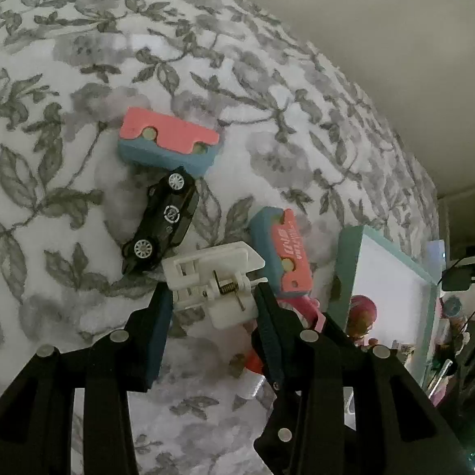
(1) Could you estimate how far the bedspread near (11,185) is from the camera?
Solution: I'd estimate 12.8 cm.
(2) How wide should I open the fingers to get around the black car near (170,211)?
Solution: 2.7 cm
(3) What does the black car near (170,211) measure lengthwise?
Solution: I make the black car near (170,211) about 6.5 cm.
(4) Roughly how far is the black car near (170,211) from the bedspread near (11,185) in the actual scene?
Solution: Estimated: 11.3 cm.
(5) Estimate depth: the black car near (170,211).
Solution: Looks like 14.1 cm.
